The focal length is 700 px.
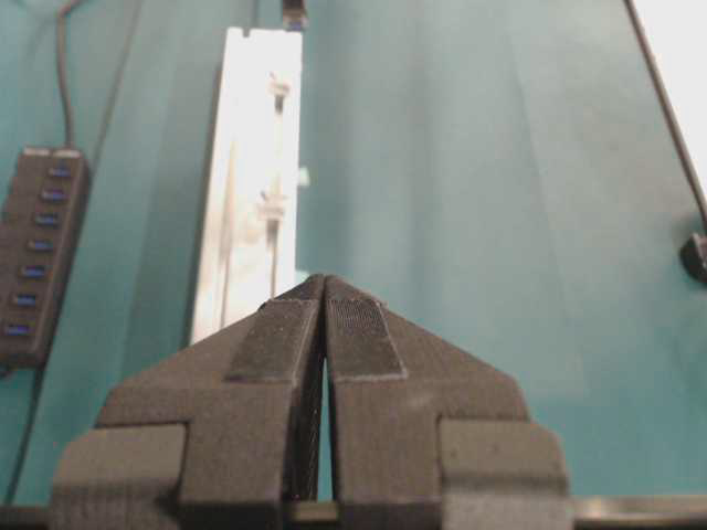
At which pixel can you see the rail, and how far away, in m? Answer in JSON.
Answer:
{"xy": [249, 166], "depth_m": 0.513}

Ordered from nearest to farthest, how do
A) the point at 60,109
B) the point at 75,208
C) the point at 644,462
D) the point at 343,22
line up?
the point at 644,462 < the point at 75,208 < the point at 60,109 < the point at 343,22

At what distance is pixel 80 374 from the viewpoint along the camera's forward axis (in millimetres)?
426

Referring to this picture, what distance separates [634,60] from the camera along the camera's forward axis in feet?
2.160

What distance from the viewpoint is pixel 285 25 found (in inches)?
24.70

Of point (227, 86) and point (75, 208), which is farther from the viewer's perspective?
point (227, 86)

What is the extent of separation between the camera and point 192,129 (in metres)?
0.550

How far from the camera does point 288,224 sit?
1.583ft

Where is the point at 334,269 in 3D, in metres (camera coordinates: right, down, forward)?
(-0.003, 0.006, 0.489)

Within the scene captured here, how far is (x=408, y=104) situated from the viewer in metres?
0.591

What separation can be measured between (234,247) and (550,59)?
14.22 inches

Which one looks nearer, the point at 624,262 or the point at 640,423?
the point at 640,423

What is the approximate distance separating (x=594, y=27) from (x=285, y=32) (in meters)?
0.307

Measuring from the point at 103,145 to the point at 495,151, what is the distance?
1.010 ft

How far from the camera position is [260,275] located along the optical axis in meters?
0.467

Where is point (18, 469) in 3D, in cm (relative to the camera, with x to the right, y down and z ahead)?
(-18.0, 11.7, 39.2)

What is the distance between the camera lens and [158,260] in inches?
18.84

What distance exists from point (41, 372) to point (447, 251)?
28.3 centimetres
